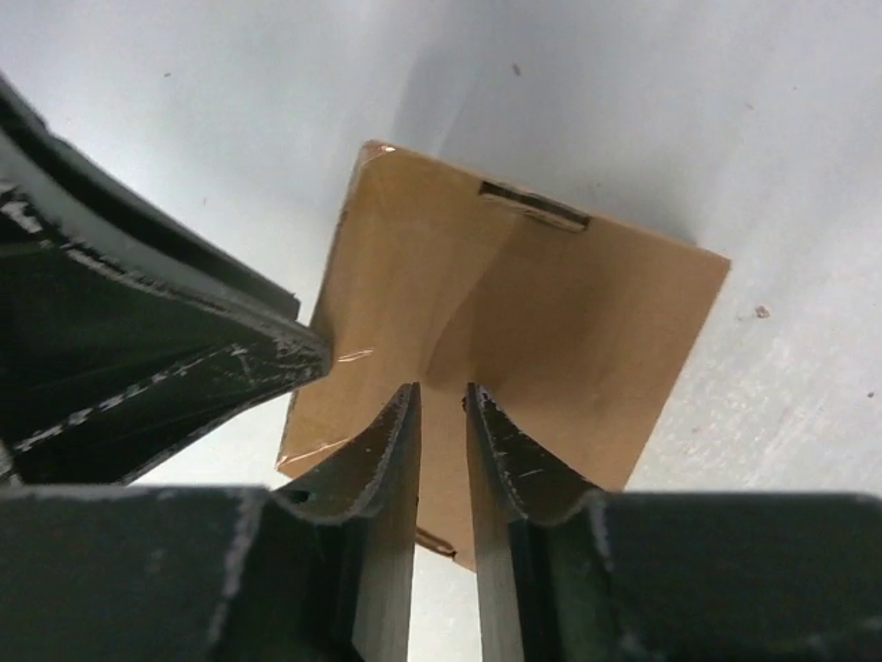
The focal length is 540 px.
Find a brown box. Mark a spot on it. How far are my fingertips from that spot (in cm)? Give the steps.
Where the fingertips would meet: pixel (442, 396), depth ≈ 14.9 cm
Brown box: pixel (463, 276), depth ≈ 14.7 cm
Forward = object depth - fingertip depth = 14.7 - 14.9 = -0.2 cm
Right of the fingertips ≈ 0.6 cm
Down from the fingertips ≈ -3.3 cm
Distance = √(forward² + right² + down²) = √((-0.2)² + 0.6² + (-3.3)²) = 3.4 cm
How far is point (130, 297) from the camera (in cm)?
11.3
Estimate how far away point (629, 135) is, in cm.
18.4
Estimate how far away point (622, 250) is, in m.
0.13
